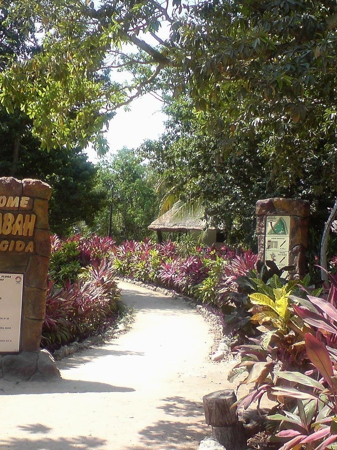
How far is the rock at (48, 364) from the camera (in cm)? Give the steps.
Opposite edges: (41, 349), (52, 379)
True size: about 39.9 cm
Apparent size = sqrt((52 - 41)^2 + (379 - 349)^2) = 32 px
Focal length: about 560 px
Depth = focal length * true size / apparent size = 560 * 39.9 / 32 = 698.2 cm
